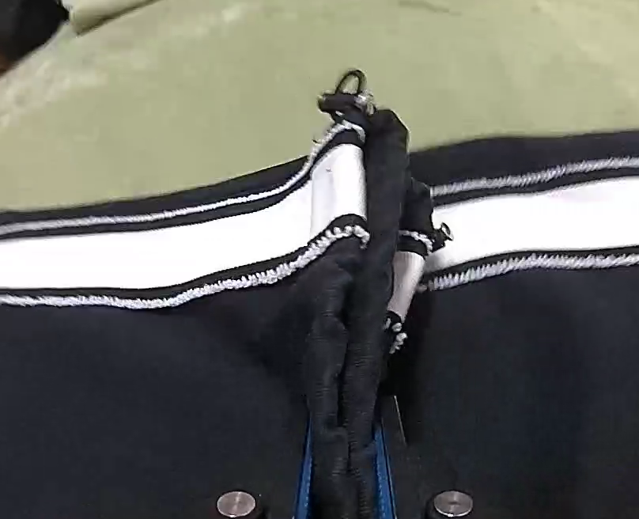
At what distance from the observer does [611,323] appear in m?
0.14

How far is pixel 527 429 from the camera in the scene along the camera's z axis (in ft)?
0.41

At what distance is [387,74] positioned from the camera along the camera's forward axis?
30.9 cm

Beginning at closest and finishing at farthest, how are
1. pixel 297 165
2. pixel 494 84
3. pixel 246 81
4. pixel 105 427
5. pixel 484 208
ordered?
pixel 105 427, pixel 484 208, pixel 297 165, pixel 494 84, pixel 246 81

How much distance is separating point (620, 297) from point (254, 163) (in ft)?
0.67

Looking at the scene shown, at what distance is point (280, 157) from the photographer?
0.27 metres

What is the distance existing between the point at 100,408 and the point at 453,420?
0.13m

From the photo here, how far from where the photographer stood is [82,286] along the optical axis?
0.693ft

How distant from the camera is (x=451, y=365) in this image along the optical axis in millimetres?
146

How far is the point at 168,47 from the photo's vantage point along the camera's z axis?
0.48 meters

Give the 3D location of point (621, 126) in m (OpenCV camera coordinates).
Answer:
(0.164, -0.075, 0.223)

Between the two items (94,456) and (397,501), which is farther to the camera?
(94,456)

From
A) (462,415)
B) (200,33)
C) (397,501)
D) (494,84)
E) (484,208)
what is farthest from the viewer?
(200,33)

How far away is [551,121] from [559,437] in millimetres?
183

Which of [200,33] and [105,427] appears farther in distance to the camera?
[200,33]

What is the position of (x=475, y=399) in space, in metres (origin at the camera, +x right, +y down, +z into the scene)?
(0.047, 0.042, 0.136)

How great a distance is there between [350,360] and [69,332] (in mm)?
143

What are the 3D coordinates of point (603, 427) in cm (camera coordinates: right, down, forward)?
(8.2, 4.8, 11.8)

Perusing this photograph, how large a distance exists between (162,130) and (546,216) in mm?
279

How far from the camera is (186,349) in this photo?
170 millimetres

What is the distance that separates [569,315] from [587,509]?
0.06m

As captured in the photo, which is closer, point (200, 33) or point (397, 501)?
point (397, 501)

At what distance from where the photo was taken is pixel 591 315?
14.0cm
